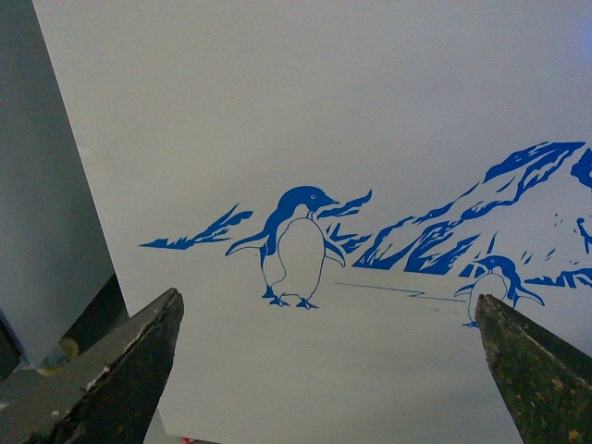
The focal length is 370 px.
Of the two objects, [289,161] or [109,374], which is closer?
[109,374]

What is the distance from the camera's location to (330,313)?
0.356 metres

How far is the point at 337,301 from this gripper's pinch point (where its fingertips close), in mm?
251

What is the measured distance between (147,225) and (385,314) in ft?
0.768

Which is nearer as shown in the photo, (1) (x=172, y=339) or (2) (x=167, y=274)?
(1) (x=172, y=339)

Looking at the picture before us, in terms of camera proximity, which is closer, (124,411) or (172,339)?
(124,411)

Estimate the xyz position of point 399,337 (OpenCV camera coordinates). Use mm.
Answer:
(101, 107, 358)

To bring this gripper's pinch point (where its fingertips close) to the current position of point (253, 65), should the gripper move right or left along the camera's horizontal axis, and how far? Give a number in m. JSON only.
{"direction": "left", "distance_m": 0.038}

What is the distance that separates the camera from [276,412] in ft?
1.497

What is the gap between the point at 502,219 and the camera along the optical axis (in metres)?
0.284

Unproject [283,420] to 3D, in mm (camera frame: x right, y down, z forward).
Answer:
(-16, 244, 464)

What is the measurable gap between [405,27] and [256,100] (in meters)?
0.109

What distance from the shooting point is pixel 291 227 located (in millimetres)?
311

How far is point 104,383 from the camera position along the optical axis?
6.6 cm

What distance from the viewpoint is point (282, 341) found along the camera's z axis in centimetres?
38.7

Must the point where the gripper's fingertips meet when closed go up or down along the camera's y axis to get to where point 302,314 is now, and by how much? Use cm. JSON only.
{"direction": "down", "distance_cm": 6.3}

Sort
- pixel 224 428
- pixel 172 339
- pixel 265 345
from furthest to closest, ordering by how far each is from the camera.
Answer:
pixel 224 428 > pixel 265 345 > pixel 172 339

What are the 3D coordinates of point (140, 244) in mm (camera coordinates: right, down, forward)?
(-147, 16, 347)

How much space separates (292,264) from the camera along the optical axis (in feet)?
1.088

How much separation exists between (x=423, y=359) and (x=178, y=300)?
0.334 m

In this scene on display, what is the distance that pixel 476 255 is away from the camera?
11.90 inches

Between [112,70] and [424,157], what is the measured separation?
0.777 feet

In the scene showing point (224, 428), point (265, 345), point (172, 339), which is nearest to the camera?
point (172, 339)

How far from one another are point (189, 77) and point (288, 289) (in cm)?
19.8

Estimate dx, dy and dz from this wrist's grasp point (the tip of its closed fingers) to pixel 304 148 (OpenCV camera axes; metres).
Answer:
(-0.002, -0.081, 0.174)

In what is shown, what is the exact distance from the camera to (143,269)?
36.4 centimetres

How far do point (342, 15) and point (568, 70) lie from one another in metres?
0.146
